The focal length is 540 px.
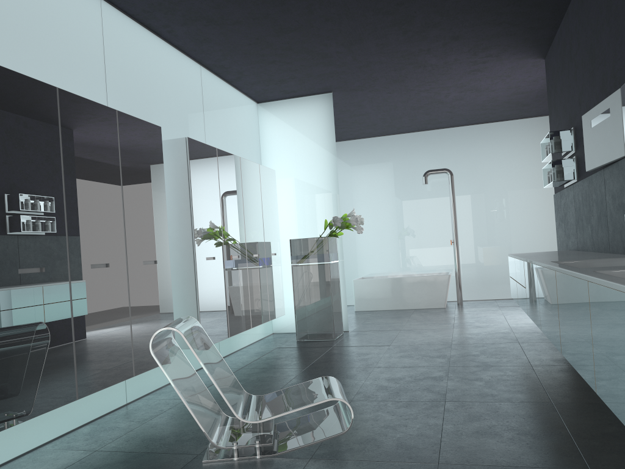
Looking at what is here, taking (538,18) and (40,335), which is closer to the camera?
(40,335)

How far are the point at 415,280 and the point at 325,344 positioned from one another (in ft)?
12.7

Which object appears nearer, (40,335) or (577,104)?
(40,335)

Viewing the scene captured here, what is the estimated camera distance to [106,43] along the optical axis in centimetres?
507

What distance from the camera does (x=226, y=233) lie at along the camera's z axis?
6.40 meters

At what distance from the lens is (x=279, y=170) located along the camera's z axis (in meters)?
8.78

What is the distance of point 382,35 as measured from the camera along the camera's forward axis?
21.0 ft

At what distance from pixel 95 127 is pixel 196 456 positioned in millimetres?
2566

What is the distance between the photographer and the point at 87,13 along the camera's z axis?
4.84m

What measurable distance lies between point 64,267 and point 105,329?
25.2 inches

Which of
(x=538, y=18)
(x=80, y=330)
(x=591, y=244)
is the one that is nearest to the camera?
(x=80, y=330)

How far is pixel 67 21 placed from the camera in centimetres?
457

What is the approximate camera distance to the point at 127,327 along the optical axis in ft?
14.5

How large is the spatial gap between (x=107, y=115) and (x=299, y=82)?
13.5 ft

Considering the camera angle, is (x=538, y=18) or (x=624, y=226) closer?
(x=624, y=226)

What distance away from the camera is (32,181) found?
355 centimetres

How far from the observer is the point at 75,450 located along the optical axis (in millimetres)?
3817

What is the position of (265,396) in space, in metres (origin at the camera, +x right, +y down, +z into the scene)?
(-0.35, 1.11, 4.01)

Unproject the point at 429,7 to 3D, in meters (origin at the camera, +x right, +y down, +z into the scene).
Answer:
(1.24, -2.53, 5.75)

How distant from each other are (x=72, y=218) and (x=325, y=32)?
373 centimetres

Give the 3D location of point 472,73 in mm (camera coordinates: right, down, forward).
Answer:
(2401, -2587, 8109)

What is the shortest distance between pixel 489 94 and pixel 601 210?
484 centimetres

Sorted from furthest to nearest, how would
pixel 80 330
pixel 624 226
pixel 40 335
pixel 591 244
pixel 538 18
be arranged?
pixel 538 18 → pixel 591 244 → pixel 624 226 → pixel 80 330 → pixel 40 335
